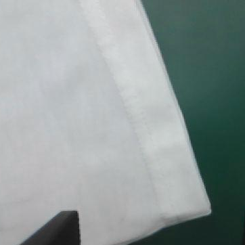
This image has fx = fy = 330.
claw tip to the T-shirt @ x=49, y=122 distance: 7.6 centimeters
